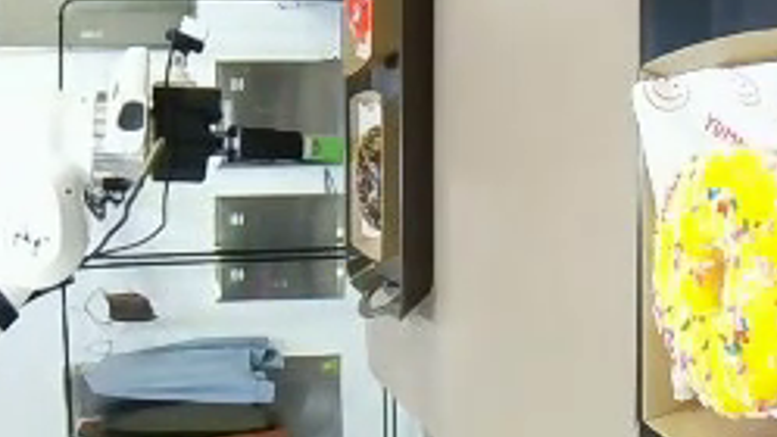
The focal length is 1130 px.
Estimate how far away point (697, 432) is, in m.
0.392
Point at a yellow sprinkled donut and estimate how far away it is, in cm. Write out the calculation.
Position in the image: (734, 279)
Opposite edges: (739, 151), (739, 416)
Size in the image = 416 − 151 = 265 px
Real size ≈ 8.5 cm
Distance from the camera = focal length × real size / size in the image = 1130 × 8.5 / 265 = 36.2 cm
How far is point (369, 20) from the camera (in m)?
0.972
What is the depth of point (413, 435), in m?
4.444
